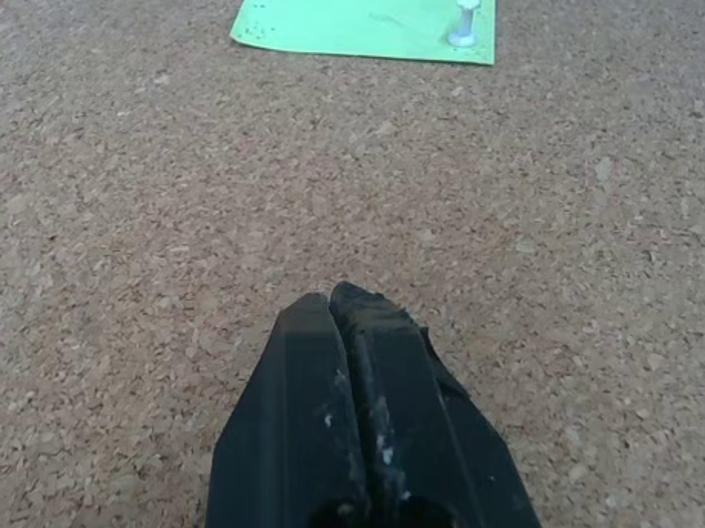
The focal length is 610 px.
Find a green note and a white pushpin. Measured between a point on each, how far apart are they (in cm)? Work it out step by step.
Green note: pixel (320, 9), depth ~ 18.4 cm
White pushpin: pixel (463, 37), depth ~ 17.1 cm
Offset in the image plane ~ 4.1 cm
Depth offset = 18.4 - 17.1 = 1.3 cm
Distance = sqrt(offset in the image plane**2 + depth offset**2) = sqrt(4.1**2 + 1.3**2) = 4.3 cm
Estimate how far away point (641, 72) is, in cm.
16.0
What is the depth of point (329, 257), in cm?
12.1
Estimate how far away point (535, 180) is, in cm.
13.3
